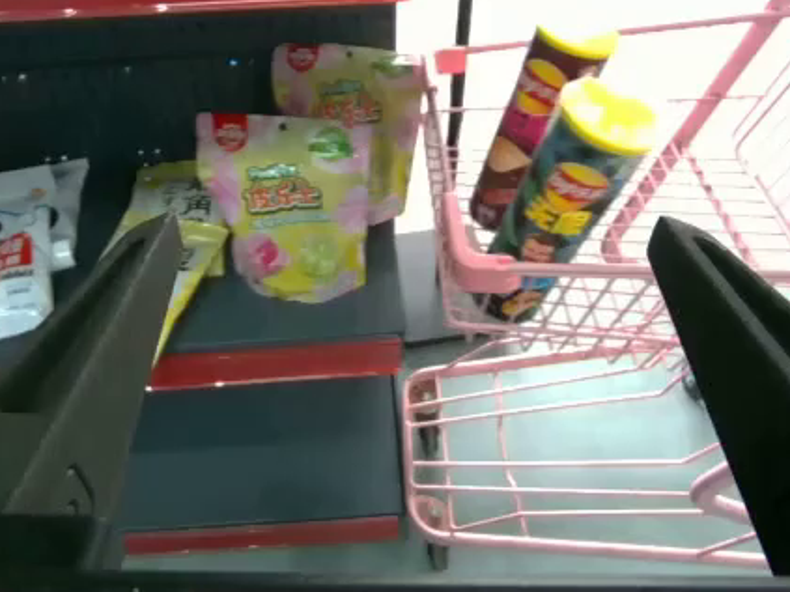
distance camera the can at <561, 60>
48.5 centimeters
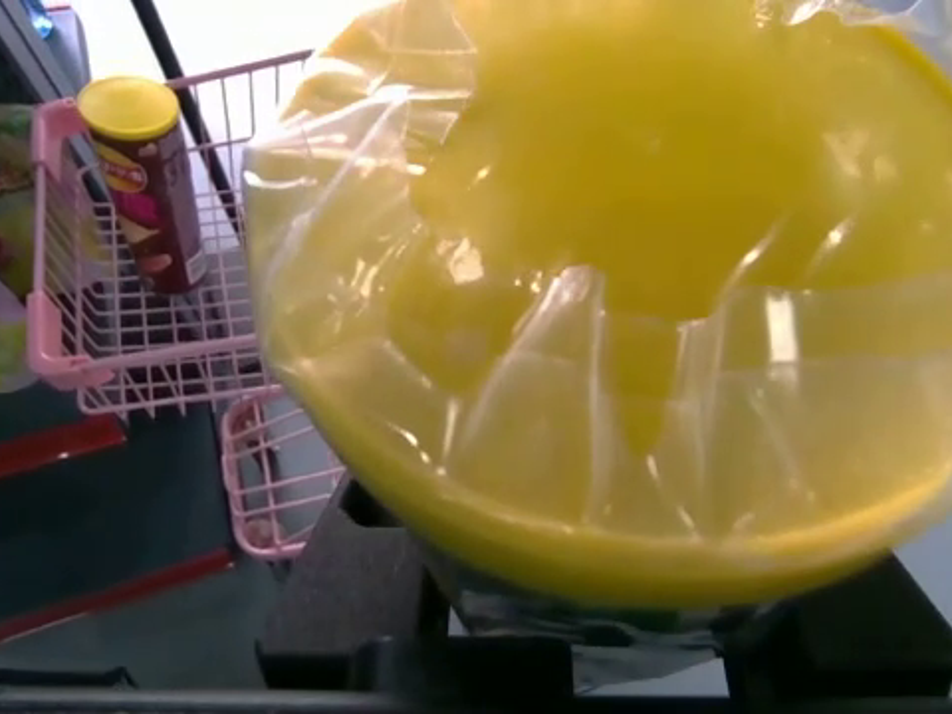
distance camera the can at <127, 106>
50.7 centimeters
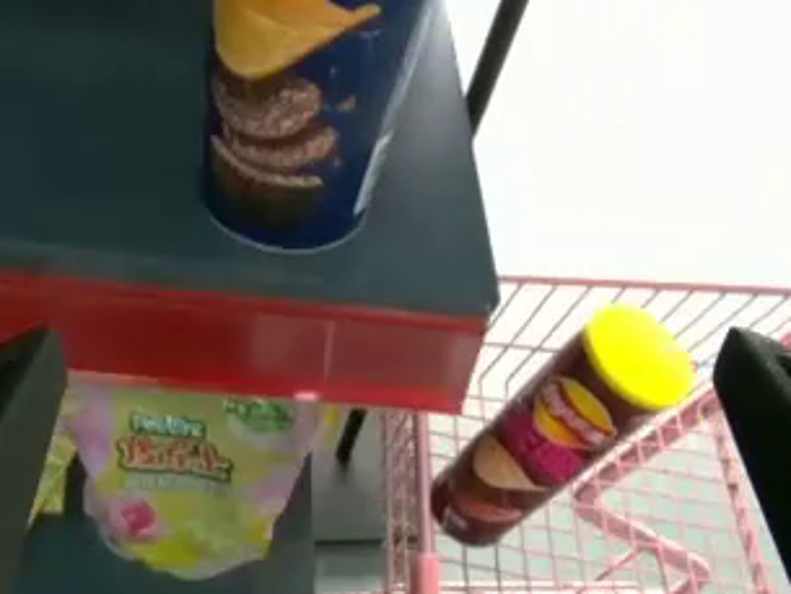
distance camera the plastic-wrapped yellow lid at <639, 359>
48.6 centimeters
